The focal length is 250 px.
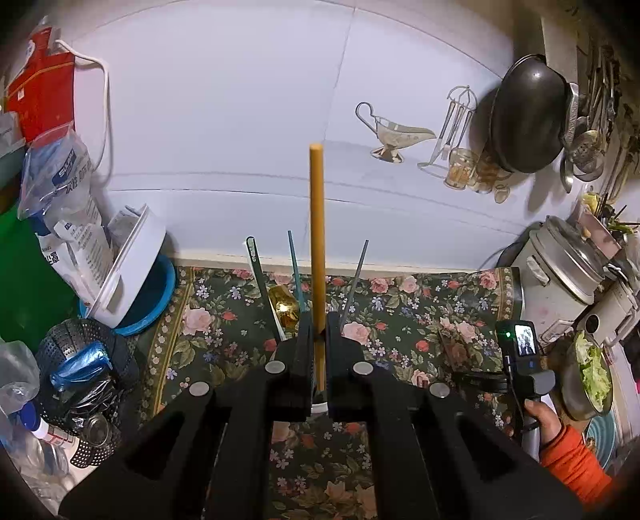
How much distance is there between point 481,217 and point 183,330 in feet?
1.97

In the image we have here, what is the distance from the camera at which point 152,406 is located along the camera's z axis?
0.760 feet

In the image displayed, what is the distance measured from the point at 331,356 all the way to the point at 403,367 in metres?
0.34

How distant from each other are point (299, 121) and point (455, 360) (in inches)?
18.75

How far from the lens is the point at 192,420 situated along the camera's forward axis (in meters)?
0.05

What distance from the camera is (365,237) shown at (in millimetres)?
436

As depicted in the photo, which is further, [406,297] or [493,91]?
[406,297]

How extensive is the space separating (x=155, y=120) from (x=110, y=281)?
0.730ft

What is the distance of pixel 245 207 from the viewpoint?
36.7 cm

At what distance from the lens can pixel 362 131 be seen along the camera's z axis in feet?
1.00

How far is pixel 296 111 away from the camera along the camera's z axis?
0.911 feet

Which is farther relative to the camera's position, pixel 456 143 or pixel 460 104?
pixel 456 143

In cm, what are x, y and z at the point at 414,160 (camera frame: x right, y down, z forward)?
(14.6, -15.2, 34.2)

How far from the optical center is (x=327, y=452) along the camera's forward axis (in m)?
0.25

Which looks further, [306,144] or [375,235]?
[375,235]

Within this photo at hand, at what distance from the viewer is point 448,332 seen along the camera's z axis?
17.15 inches

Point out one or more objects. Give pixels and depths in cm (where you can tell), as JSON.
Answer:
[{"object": "black perforated steamer basket", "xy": [80, 348]}, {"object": "white rice cooker", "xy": [560, 275]}, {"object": "tilted white tub", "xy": [128, 272], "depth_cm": 22.0}, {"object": "black wok", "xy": [527, 116]}, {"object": "gold spoon", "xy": [282, 306], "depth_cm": 26.4}, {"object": "tan wooden stick", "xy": [316, 223], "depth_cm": 9.6}]

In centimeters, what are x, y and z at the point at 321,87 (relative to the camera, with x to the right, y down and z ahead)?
(0.1, -21.7, 25.9)
